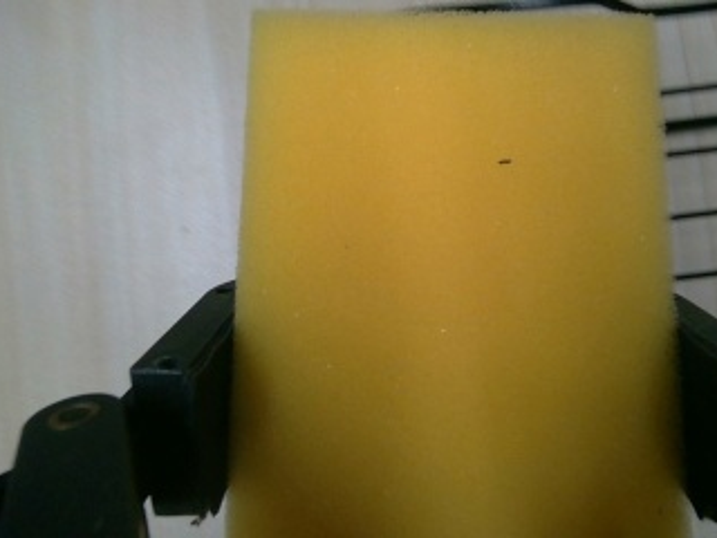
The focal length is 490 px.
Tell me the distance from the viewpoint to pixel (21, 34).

18.8 cm.

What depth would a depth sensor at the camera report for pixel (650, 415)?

7.2 cm.

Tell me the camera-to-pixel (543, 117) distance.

6.5 cm.

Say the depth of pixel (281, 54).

7.1 cm.

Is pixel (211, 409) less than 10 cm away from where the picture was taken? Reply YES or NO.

YES.

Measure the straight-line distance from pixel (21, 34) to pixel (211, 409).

19.1 cm.

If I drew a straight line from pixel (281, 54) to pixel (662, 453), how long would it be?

8.3 cm.

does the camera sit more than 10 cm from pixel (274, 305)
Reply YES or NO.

NO.

